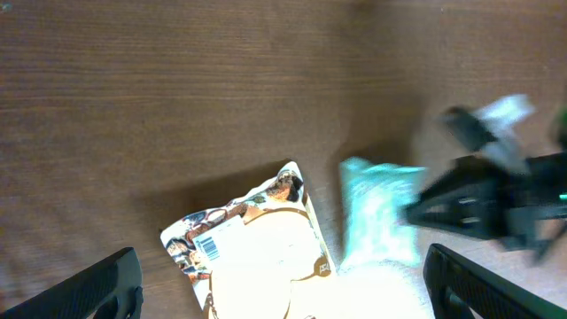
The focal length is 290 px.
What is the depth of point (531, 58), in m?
0.43
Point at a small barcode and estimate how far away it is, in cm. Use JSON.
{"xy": [207, 244], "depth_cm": 27.1}
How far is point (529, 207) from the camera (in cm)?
24.6
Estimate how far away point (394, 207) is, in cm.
32.6
